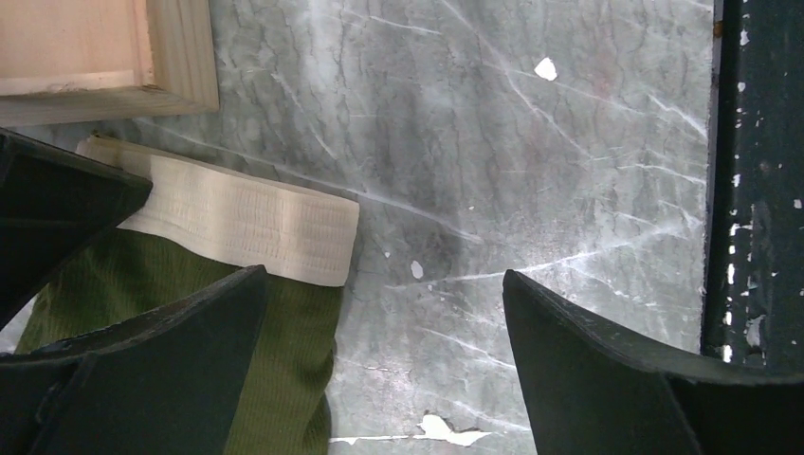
How far ahead of your fingertips is the cream waistband, counting only the way the gripper faces? 0.040m
In this image, how far are the gripper's fingertips from the green fabric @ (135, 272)? 0.120m
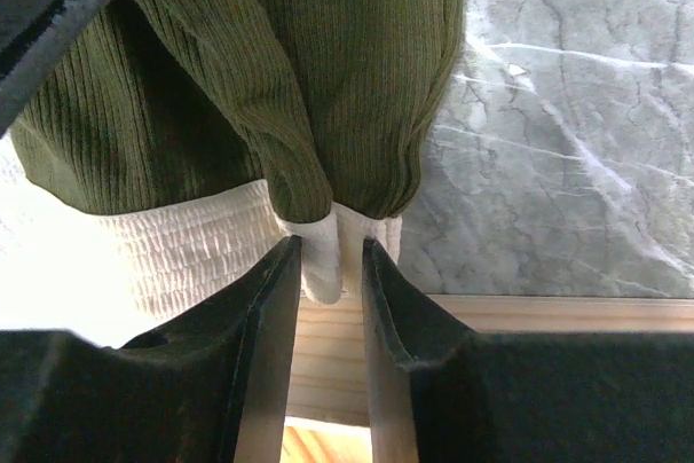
How far ahead of your fingertips is the green fabric @ (233, 81), counting only the way the gripper faces? 0.011m
